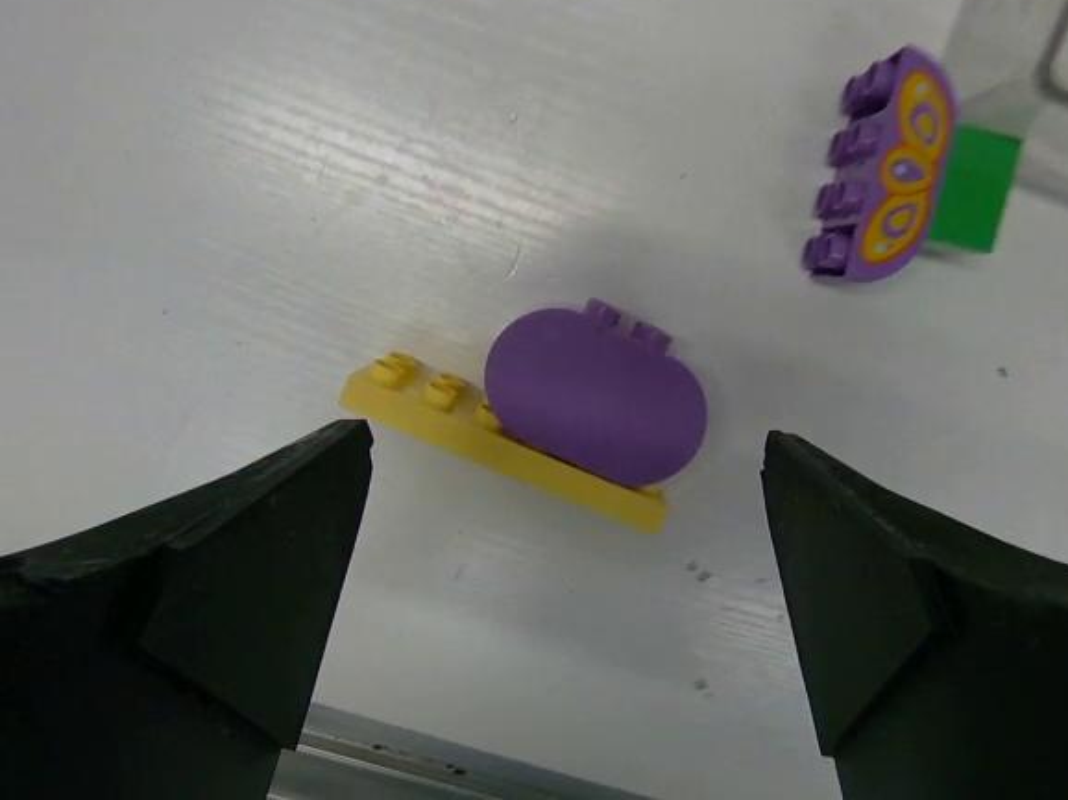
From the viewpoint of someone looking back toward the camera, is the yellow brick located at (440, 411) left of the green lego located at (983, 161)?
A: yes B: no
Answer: B
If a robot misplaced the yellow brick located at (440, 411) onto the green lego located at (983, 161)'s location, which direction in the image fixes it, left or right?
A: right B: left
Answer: B
